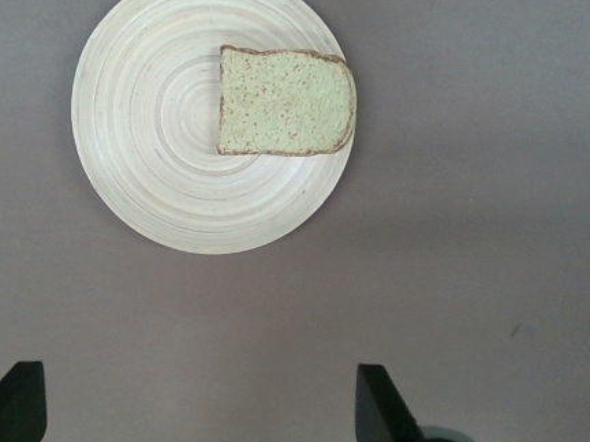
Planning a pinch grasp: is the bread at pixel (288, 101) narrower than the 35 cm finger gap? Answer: yes
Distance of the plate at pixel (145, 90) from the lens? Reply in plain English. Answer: Estimated at 57.8 cm.
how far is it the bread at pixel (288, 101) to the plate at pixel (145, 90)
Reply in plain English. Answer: Around 15.7 cm.
